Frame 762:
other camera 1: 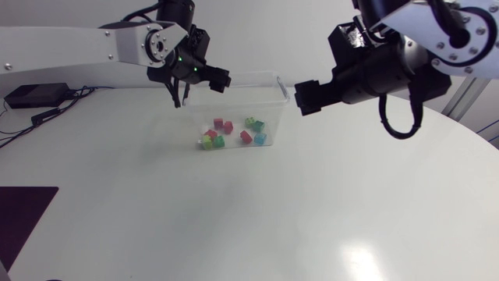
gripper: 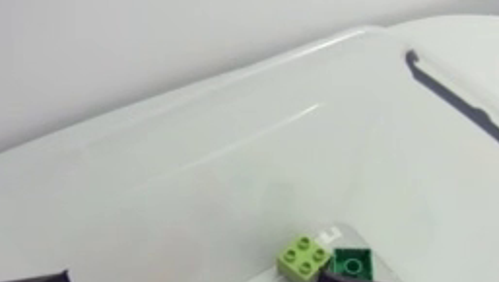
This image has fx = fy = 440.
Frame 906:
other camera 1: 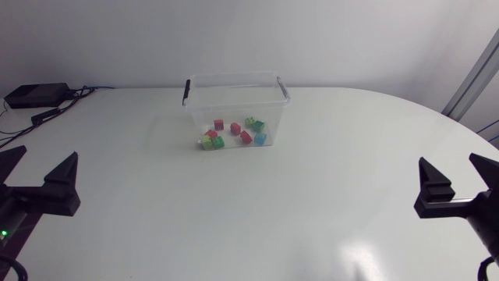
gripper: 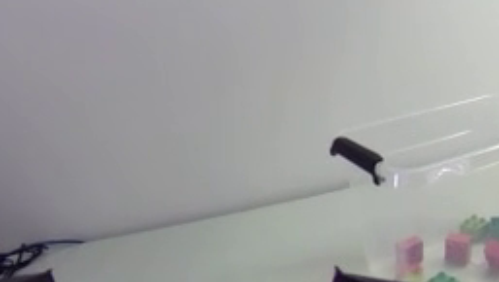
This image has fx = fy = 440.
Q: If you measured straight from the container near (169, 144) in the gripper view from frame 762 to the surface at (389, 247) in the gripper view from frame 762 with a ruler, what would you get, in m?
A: 0.222m.
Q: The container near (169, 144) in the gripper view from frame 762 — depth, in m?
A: 0.238m.
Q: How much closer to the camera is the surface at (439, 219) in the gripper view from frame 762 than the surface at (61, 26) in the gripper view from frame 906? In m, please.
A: 0.424m.
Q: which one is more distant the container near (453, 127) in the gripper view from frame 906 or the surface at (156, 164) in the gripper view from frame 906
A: The surface at (156, 164) in the gripper view from frame 906.
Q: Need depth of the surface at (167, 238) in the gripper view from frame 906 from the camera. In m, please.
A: 0.762m.
